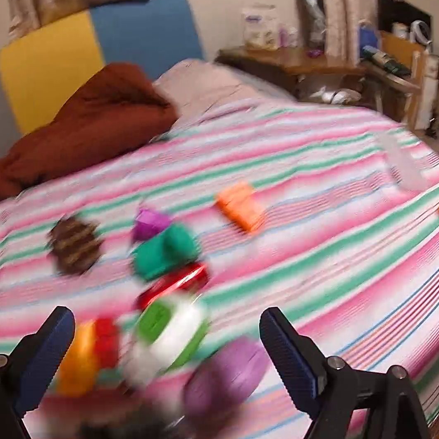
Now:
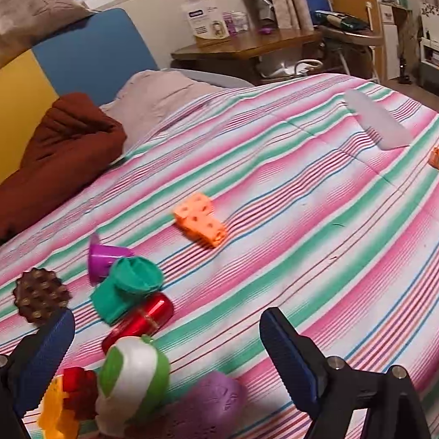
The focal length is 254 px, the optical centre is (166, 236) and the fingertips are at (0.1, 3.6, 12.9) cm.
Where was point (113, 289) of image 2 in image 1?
[155, 250]
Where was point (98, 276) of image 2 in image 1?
[142, 235]
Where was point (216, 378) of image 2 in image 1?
[242, 345]
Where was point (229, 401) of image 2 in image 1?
[255, 363]
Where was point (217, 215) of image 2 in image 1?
[254, 206]
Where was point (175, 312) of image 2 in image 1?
[209, 281]
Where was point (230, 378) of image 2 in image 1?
[256, 344]
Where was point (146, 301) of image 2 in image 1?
[184, 266]
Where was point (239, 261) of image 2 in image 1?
[269, 249]
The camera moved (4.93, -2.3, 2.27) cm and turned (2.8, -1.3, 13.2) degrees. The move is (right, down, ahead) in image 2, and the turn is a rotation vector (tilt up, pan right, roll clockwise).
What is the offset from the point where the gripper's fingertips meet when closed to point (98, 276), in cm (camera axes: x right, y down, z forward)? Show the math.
Match in image 1: (142, 235)
Lens distortion: small
Without the rotation = (142, 235) rotated by (-2.8, 1.3, -13.2) degrees = (150, 252)
Disparity in x = 150 − 98 = 52 px
Pixels from centre = 150 − 166 = -16 px
Depth = (focal length × move right − pixels from centre × move ahead) ÷ disparity = (254 × 4.93 − (-16) × 2.27) ÷ 52 = (1252.22 − (-36.32)) ÷ 52 = 1288.54 ÷ 52 = 24.8 cm
Right of the camera ≈ -6.8 cm
Down from the camera ≈ 4.0 cm
Offset = (right, down, depth) − fingertips = (-6.8, 4.0, 24.8) − (0.1, 3.6, 12.9) = (-6.9, 0.4, 11.9) cm
Between the fingers? no
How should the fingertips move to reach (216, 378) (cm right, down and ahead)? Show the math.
Match in image 1: (242, 345)
Lens distortion: too large to triangulate
Depth ≈ 15.0 cm
Right of the camera ≈ 3.4 cm
Down from the camera ≈ 9.6 cm
Offset = (right, down, depth) − fingertips = (3.4, 9.6, 15.0) − (0.1, 3.6, 12.9) = (3.3, 6.0, 2.1) cm
Between the fingers? no
